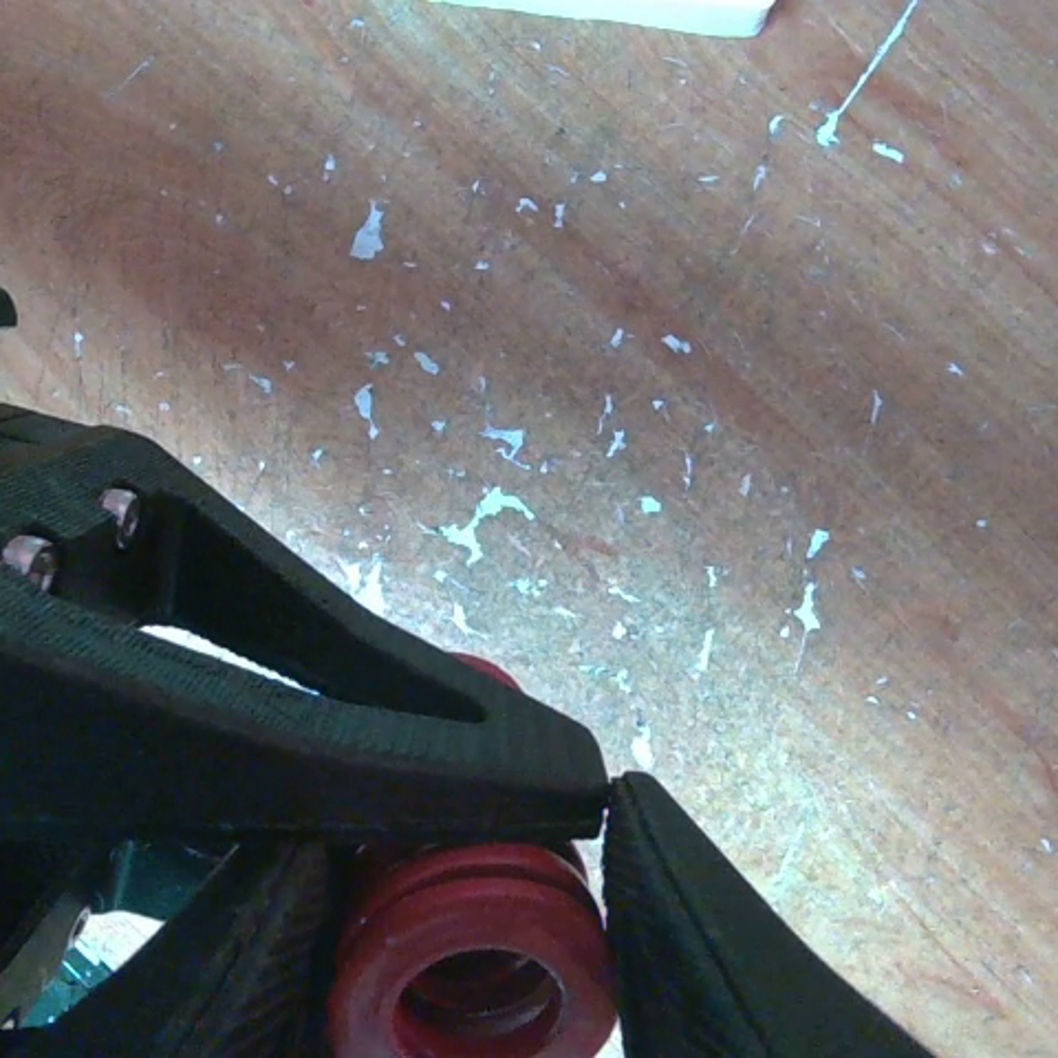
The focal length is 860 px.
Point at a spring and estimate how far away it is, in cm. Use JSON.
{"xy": [472, 970], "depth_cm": 9.2}
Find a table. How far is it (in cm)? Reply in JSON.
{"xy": [653, 331], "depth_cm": 26.0}
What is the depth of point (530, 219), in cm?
26.2
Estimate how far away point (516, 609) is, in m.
0.264
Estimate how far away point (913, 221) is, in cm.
25.5
